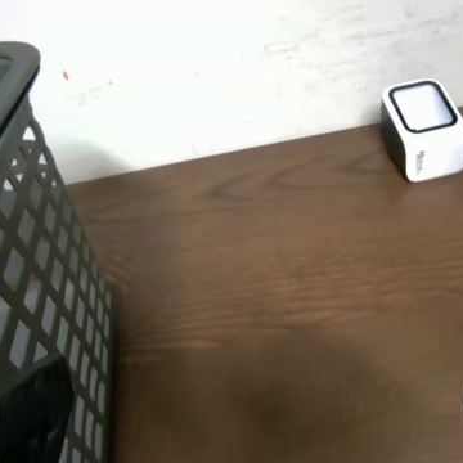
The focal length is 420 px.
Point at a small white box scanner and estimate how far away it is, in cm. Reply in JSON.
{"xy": [425, 130], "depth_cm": 53.3}
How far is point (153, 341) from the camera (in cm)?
43.9
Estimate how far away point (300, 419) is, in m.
0.360
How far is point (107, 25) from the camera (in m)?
0.537
